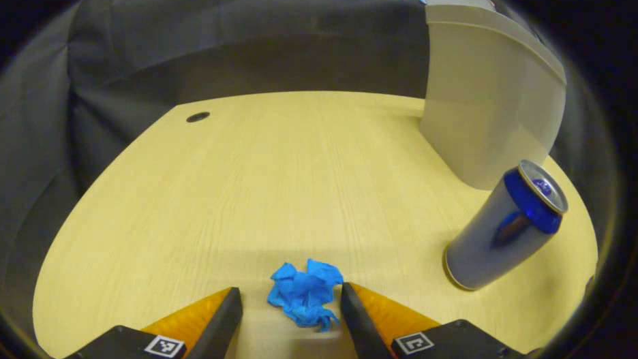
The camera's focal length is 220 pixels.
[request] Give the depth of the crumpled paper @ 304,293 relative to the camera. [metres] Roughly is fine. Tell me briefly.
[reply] Its depth is about 0.14 meters.
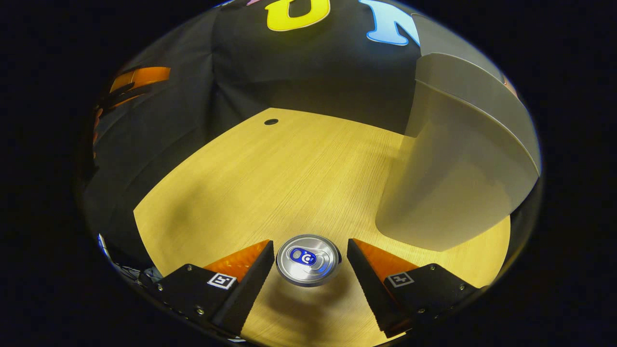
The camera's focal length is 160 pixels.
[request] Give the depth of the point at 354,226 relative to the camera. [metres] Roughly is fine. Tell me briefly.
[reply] Its depth is about 0.24 meters.
